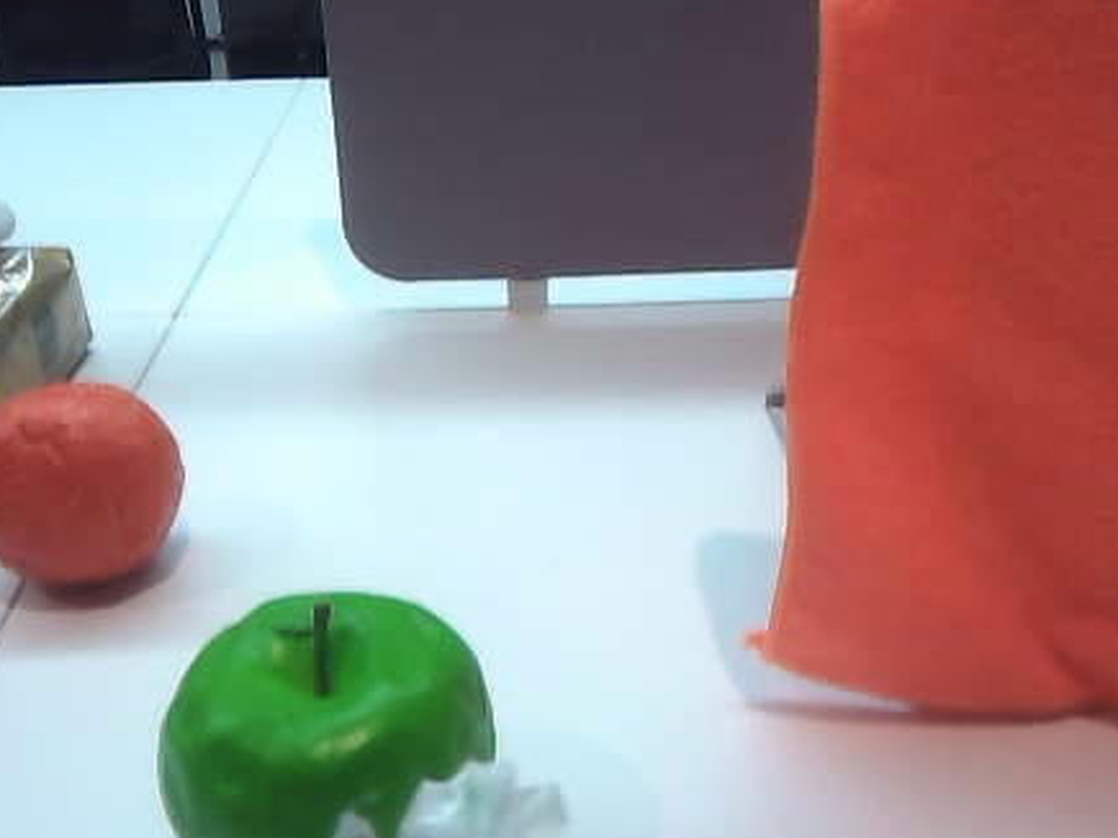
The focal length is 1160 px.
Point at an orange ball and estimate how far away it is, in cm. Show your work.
Location: (70, 494)
Opposite edges: (71, 384), (71, 584)
Size in pixels = 584 - 384 = 200 px
True size: about 6.9 cm
Distance from the camera = focal length * true size / size in pixels = 1160 * 6.9 / 200 = 40.0 cm
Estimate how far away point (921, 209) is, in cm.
29.6
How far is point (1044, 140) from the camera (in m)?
0.289
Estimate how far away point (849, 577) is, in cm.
32.6
